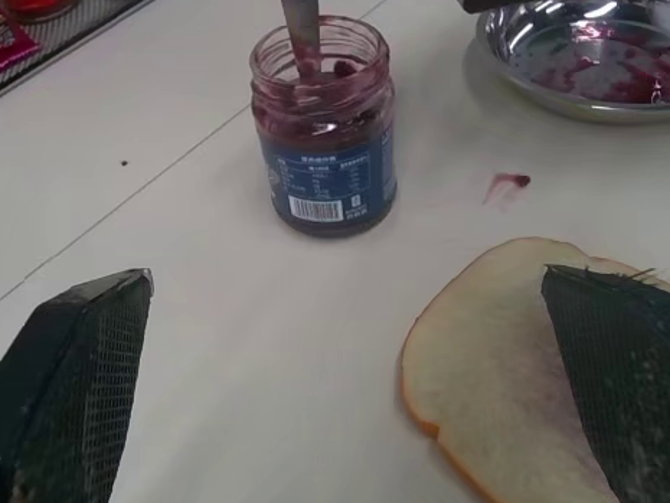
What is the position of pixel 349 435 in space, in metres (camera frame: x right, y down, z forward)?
(0.005, 0.063, 0.197)

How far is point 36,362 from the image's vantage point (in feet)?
0.208

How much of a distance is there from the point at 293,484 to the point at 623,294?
0.139 metres

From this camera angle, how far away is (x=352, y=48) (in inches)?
8.50

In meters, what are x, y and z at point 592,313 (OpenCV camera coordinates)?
(0.038, 0.009, 0.086)

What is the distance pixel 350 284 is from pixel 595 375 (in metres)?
0.156

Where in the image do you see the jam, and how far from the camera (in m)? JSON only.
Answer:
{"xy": [322, 124], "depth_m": 0.206}

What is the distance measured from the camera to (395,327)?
0.735 ft

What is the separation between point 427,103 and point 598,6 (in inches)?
4.77

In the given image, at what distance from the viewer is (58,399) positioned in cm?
6.2

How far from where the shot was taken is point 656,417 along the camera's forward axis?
2.85 inches

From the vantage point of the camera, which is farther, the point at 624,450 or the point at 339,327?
the point at 339,327

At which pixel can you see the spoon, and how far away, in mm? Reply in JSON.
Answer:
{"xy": [301, 30], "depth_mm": 217}

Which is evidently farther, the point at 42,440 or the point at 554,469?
the point at 554,469

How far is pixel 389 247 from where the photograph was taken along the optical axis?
0.251m

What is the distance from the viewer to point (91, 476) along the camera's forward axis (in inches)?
2.82

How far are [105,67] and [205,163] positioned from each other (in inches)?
5.45

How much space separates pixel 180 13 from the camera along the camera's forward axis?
0.412m

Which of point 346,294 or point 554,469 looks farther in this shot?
point 346,294
